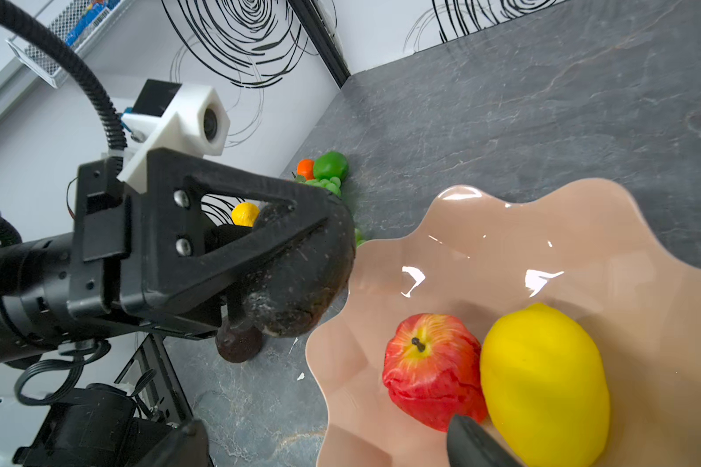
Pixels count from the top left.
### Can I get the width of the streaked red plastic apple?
Roughly 60 mm.

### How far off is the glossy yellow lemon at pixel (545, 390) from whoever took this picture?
Roughly 150 mm.

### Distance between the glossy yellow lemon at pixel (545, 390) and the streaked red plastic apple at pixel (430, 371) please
Roughly 57 mm.

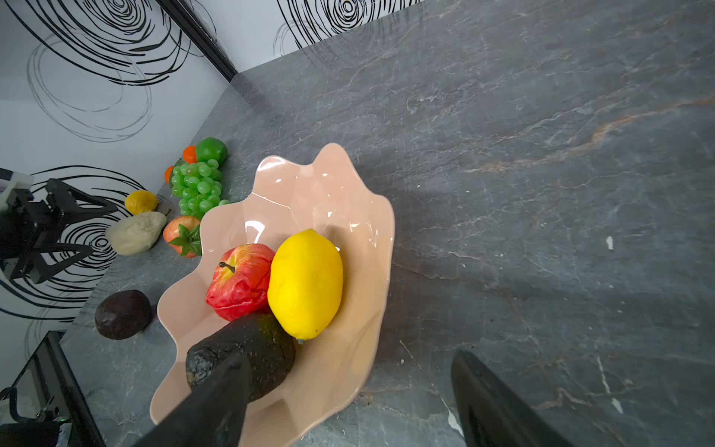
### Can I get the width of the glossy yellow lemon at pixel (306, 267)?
Roughly 58 mm.

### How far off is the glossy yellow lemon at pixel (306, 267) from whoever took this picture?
Roughly 193 mm.

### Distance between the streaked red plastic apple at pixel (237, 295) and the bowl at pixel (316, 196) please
Roughly 119 mm.

